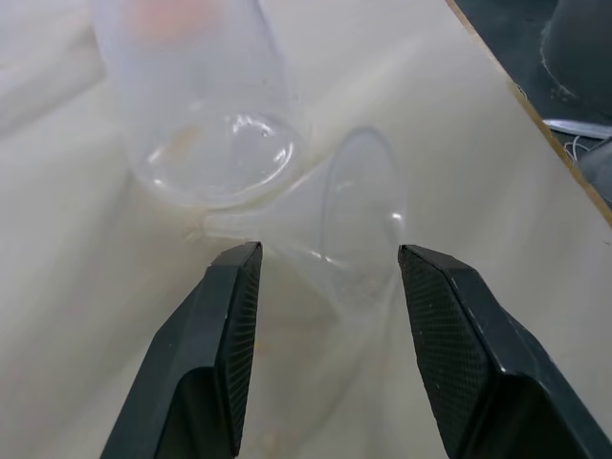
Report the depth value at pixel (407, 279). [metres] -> Roughly 0.100 metres.
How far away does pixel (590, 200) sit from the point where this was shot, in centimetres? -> The camera is 16.2 centimetres from pixel (590, 200).
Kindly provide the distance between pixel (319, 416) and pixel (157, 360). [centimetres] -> Roughly 7.0 centimetres.
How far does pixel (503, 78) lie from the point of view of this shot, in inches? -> 8.3 inches from the camera.
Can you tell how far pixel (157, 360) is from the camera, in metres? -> About 0.060 metres.
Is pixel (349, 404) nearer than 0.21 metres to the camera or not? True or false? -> true
